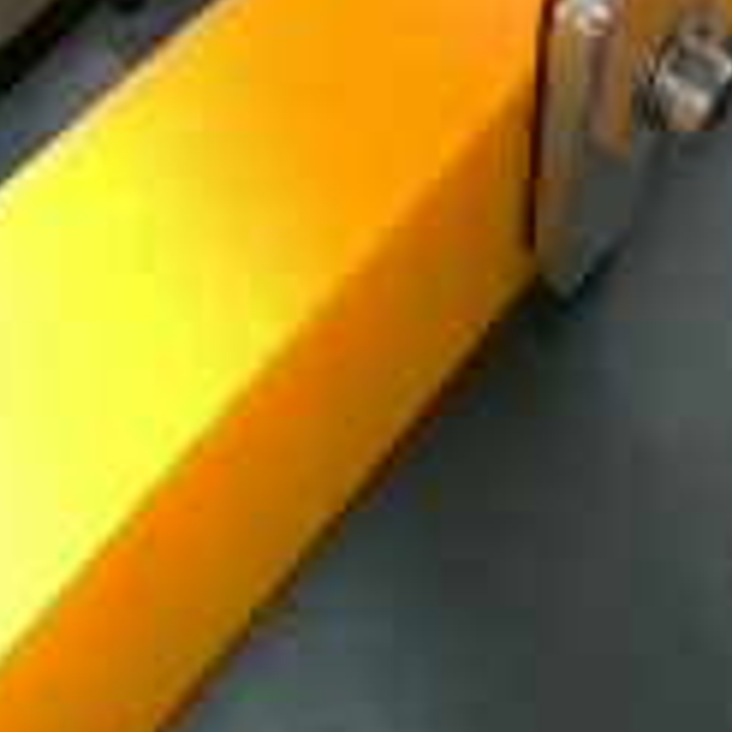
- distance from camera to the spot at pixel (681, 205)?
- about 15.0 centimetres
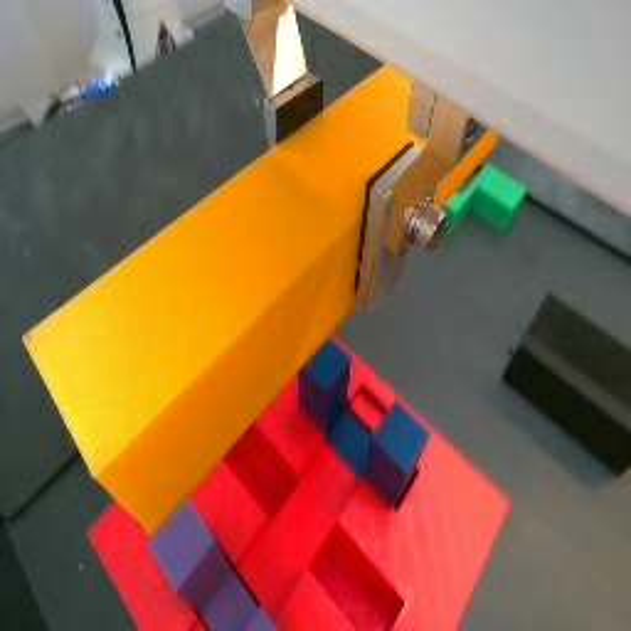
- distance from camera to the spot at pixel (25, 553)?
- about 33.1 centimetres
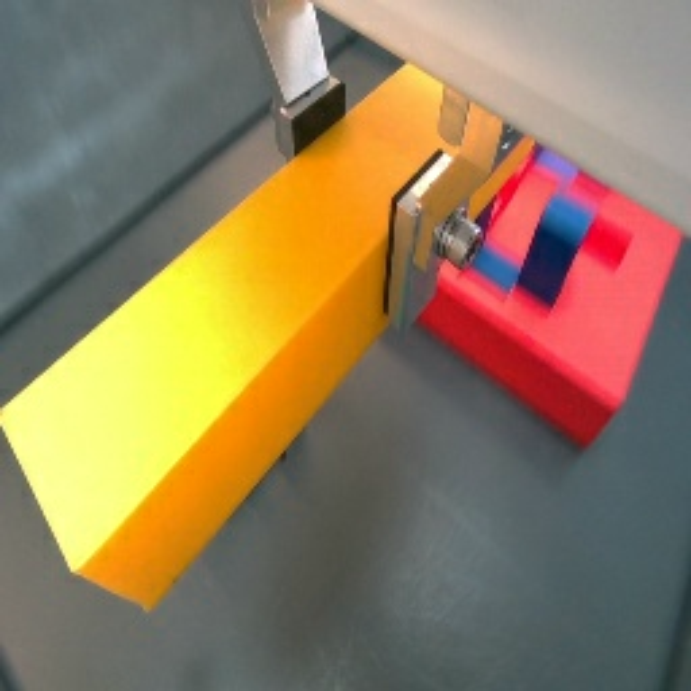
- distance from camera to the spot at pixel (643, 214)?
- about 36.8 centimetres
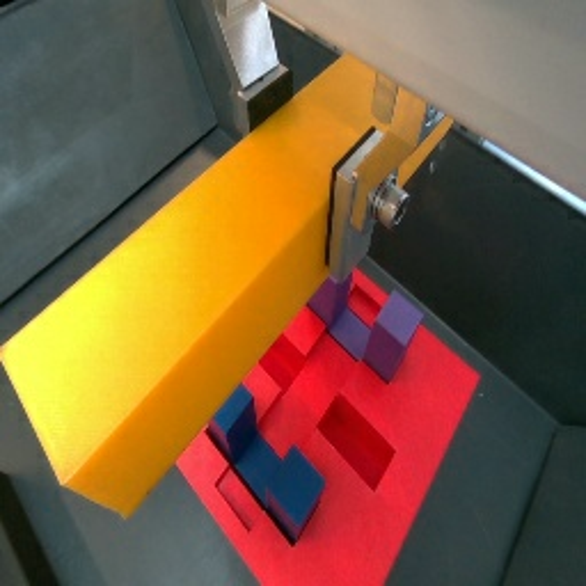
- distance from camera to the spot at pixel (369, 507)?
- about 28.8 centimetres
